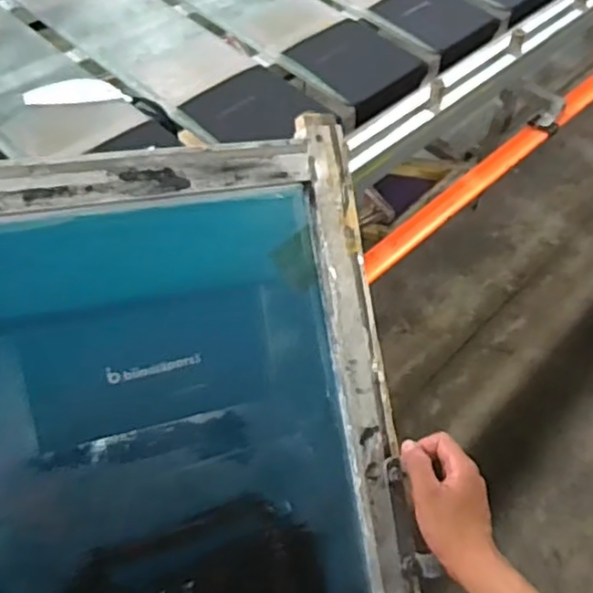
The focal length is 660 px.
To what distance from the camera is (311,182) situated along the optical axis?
0.59m

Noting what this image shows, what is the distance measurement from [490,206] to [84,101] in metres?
1.17

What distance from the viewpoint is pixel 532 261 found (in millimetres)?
1734

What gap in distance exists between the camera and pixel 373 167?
967 millimetres

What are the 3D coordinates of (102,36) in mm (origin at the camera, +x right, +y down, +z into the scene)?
(-327, -453, 1179)

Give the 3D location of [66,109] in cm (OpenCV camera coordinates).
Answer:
(-34.2, -28.6, 104.6)

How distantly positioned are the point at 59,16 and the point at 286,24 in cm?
39.6

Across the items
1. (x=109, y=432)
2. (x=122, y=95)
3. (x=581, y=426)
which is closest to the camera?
(x=109, y=432)

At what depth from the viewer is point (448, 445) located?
599mm

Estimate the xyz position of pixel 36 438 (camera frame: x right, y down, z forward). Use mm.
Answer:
(-189, 104, 523)

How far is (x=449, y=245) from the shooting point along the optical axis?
5.786ft

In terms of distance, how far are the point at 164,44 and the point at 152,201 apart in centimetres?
72.1

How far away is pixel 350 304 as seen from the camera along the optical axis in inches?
23.63

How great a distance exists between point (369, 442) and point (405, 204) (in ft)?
3.63

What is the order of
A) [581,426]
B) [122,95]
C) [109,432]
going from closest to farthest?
[109,432]
[122,95]
[581,426]

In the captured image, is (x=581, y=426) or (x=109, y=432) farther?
(x=581, y=426)

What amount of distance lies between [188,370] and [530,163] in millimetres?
1607

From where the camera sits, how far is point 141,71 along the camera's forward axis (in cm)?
111.8

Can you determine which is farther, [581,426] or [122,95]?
[581,426]

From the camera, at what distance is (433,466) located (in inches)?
23.01

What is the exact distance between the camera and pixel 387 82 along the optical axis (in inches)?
43.46

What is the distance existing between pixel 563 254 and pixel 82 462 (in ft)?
5.04
